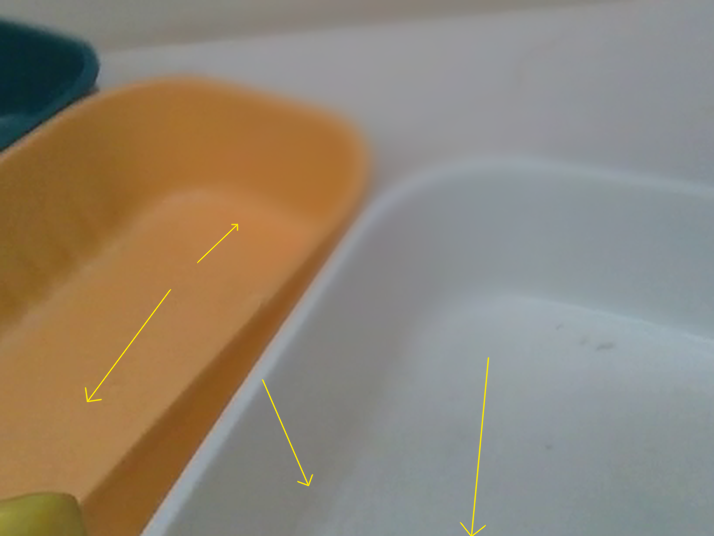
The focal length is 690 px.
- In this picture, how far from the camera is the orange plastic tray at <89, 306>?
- 309 mm
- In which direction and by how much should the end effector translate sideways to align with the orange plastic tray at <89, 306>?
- 151 mm left
